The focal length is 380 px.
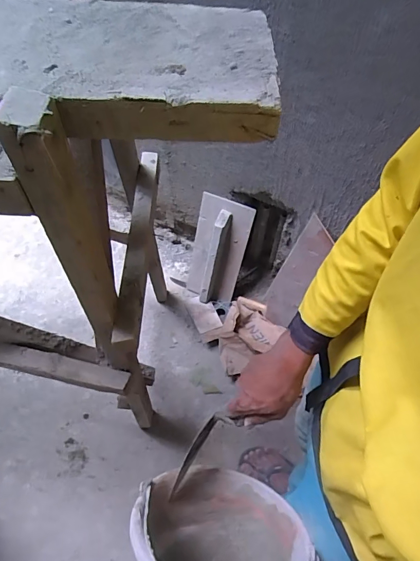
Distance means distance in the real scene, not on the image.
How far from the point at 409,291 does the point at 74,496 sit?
1127mm

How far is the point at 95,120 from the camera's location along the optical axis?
369 millimetres

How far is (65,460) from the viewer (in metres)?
1.159

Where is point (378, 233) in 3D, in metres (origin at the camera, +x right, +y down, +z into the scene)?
(0.182, -0.052, 0.398)

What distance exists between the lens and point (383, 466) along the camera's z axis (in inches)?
13.32

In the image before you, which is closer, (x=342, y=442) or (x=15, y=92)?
(x=15, y=92)

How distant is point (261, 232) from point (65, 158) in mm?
978

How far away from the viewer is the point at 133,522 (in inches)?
19.60

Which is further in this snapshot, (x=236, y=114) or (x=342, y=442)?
(x=342, y=442)

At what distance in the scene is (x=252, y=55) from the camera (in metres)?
0.407

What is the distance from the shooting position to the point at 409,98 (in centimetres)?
73.9

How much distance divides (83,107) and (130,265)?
1.195 ft

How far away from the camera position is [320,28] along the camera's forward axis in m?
0.673

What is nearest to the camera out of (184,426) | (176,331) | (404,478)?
(404,478)

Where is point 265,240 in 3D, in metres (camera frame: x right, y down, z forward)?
(0.204, -0.154, 1.377)

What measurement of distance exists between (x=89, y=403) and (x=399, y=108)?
118.2cm

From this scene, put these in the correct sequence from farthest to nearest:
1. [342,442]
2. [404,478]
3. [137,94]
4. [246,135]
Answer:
[342,442] > [246,135] > [137,94] > [404,478]

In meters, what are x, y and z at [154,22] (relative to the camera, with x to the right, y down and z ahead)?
(-0.065, -0.308, 0.424)

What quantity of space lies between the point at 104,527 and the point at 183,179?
1.019m

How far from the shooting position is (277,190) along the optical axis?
1044mm

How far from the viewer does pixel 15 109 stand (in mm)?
322

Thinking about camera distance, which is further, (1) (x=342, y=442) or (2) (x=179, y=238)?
(2) (x=179, y=238)

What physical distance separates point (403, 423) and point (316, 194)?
2.455 ft
